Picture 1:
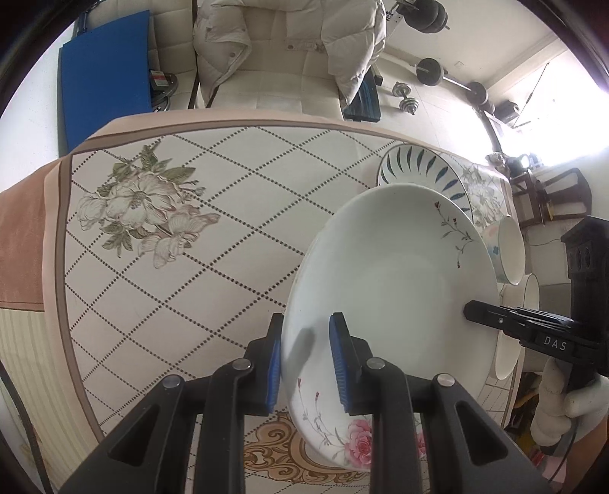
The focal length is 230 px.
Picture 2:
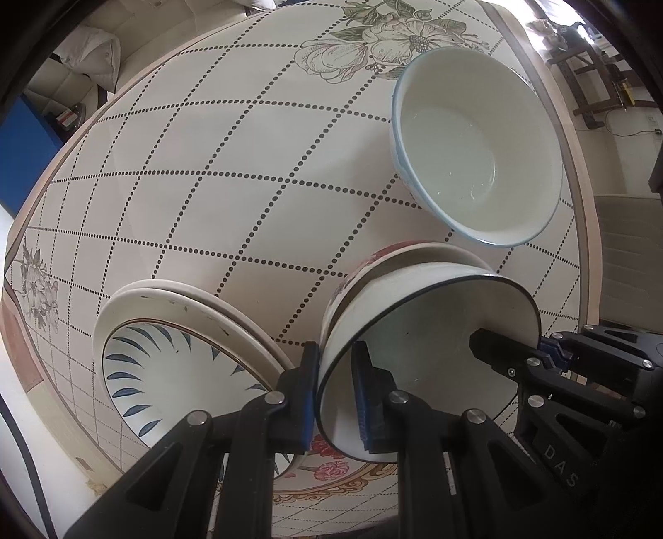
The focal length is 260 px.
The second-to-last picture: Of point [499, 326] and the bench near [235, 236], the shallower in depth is point [499, 326].
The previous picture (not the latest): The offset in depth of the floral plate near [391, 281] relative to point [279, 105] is -43.8 cm.
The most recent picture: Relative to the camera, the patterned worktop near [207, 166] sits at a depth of 15.1 cm.
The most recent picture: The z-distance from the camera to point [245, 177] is 15.5 cm.
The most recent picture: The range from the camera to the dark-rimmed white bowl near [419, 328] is 13.9 cm.
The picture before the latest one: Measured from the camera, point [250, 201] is 23.8 cm away.
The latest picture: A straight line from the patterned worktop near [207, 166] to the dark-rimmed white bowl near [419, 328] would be 17.6 cm long.
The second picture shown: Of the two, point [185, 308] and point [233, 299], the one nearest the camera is point [185, 308].
